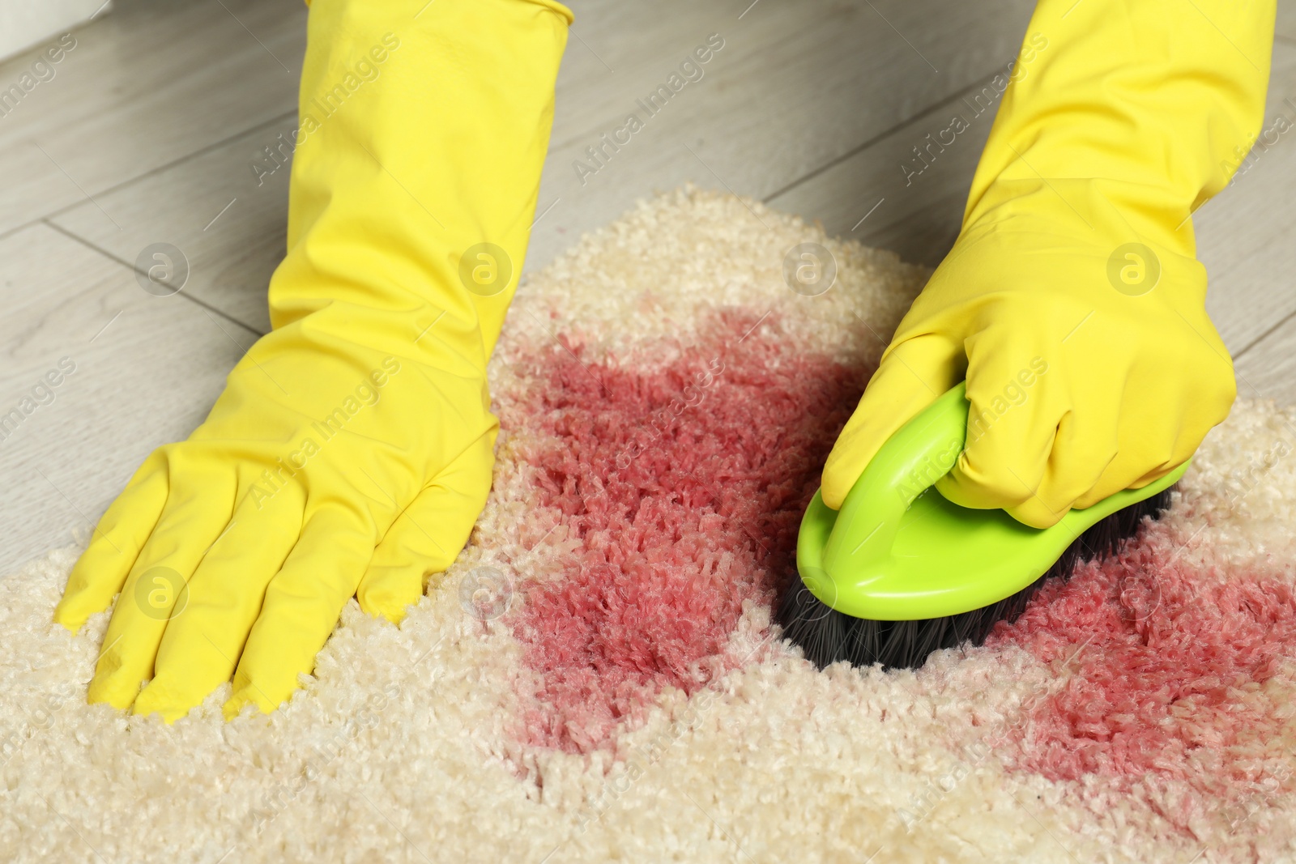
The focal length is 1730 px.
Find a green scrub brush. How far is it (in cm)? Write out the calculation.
Location: (933, 555)
Endpoints: (782, 602), (1183, 473)
Size in the image = √((1183 - 782)² + (602 - 473)²) = 421 px
Physical size ≈ 14.5 cm
Distance from the camera = focal length × physical size / size in the image = 1730 × 14.5 / 421 = 59.6 cm
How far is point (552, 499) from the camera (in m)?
0.678
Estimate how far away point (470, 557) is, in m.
0.652
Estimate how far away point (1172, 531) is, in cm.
65.7
